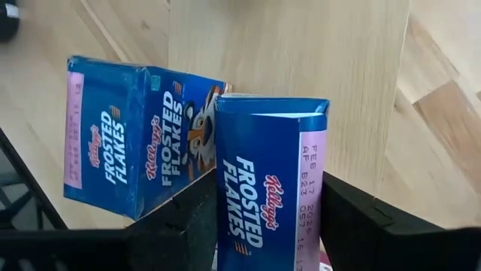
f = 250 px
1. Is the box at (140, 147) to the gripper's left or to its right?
Left.
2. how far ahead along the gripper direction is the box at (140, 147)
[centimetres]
Approximately 0.7 cm.
